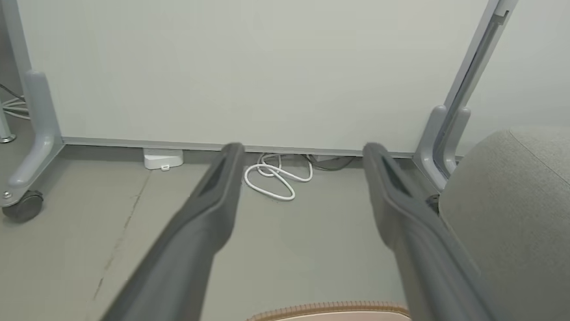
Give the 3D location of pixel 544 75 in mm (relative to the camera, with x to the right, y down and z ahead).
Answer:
(705, -226, 775)

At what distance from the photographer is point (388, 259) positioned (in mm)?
699

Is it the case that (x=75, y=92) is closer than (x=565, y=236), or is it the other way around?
(x=565, y=236)

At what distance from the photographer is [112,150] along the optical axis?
0.875m

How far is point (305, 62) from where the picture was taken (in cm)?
70.8

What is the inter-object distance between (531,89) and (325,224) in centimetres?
68.1

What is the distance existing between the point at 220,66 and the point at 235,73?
37 millimetres

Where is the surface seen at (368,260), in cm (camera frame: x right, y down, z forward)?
(18.0, 21.4, 69.1)

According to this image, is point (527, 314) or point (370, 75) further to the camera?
point (370, 75)

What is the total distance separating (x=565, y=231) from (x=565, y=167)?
0.104 meters

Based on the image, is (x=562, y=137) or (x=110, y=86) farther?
(x=110, y=86)

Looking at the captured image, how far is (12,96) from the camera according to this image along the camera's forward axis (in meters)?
0.994

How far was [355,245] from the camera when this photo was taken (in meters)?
0.722

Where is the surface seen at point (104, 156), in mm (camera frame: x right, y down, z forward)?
(-457, -12, 849)

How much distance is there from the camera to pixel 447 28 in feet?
2.243

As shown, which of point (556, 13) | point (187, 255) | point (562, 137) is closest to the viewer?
point (187, 255)

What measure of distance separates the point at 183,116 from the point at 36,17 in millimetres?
330

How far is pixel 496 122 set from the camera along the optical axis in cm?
86.2

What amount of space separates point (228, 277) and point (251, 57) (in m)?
0.447

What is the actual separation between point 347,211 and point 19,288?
25.36 inches

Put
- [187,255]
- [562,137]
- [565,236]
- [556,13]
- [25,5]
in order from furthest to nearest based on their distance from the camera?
[556,13]
[25,5]
[562,137]
[565,236]
[187,255]

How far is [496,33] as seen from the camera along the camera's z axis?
694 mm

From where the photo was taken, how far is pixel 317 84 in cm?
74.4
